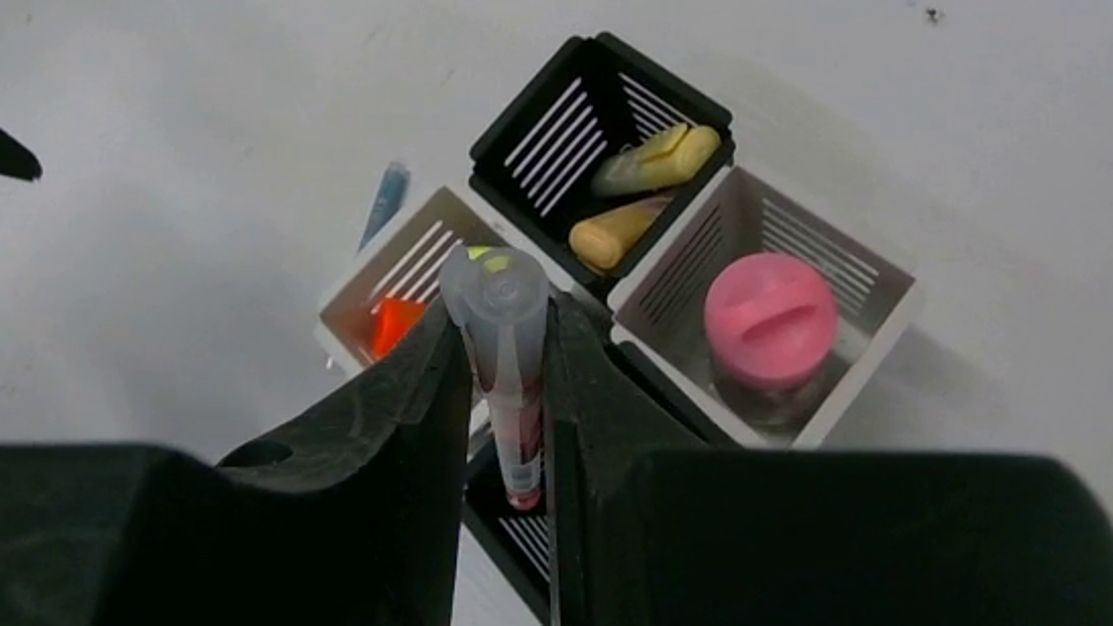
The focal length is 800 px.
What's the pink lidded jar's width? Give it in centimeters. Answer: 4
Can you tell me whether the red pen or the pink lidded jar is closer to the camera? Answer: red pen
